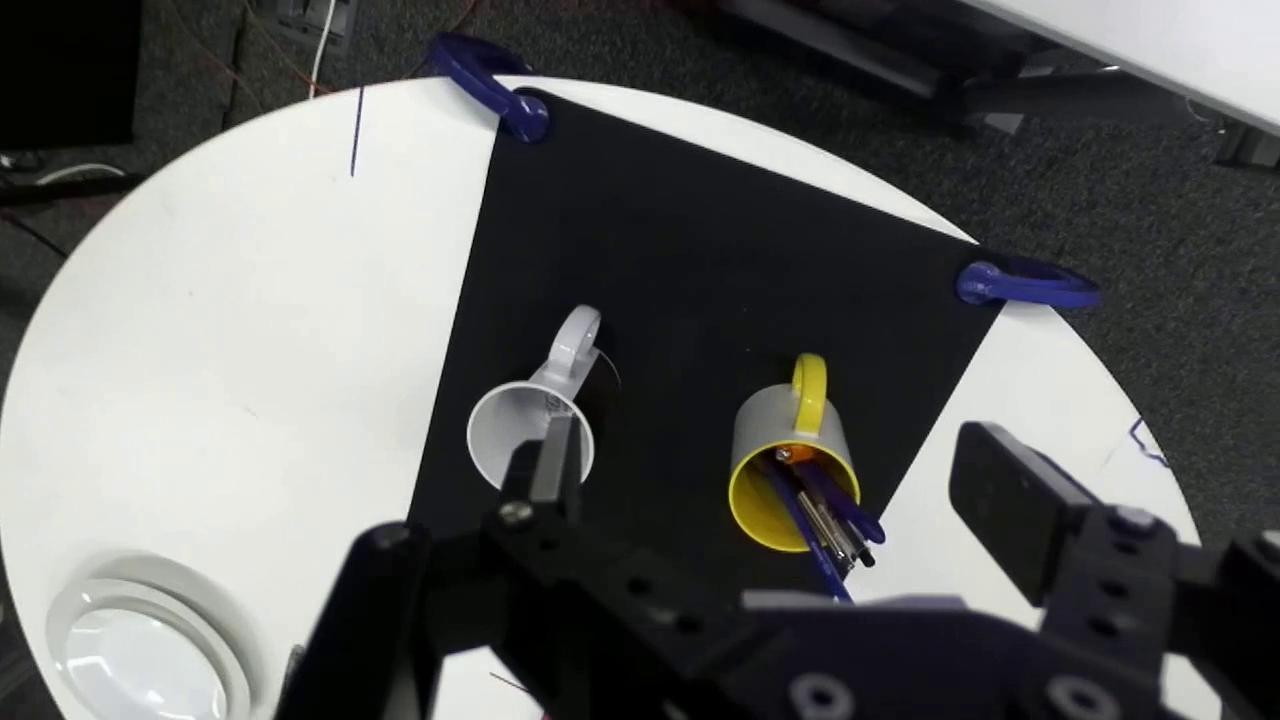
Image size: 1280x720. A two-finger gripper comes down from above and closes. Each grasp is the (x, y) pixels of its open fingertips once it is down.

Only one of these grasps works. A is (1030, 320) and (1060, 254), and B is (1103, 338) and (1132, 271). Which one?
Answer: A

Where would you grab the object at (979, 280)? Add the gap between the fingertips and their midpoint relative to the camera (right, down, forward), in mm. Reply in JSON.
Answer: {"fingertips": [[1018, 312], [1039, 258]], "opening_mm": 37, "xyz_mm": [254, -50, 473]}

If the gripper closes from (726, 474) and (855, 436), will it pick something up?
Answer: Yes

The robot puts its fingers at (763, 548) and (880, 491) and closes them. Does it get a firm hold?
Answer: Yes

